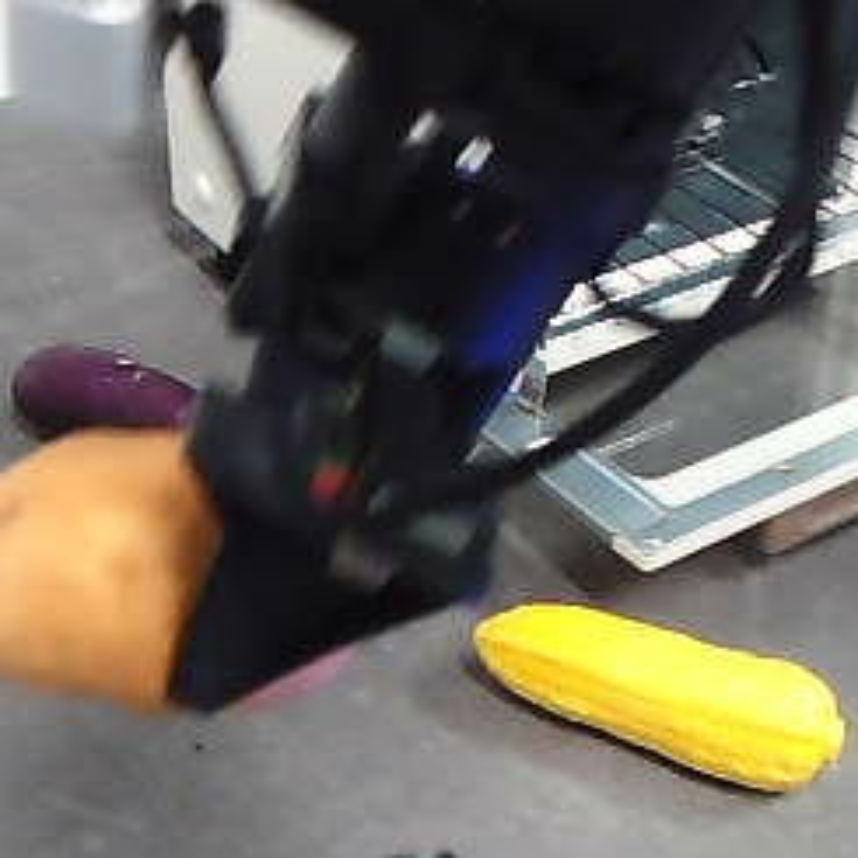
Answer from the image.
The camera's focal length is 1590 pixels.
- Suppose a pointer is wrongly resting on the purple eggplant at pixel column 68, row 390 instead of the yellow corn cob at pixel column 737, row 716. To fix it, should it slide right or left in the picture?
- right
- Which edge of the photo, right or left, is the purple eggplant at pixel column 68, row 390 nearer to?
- left
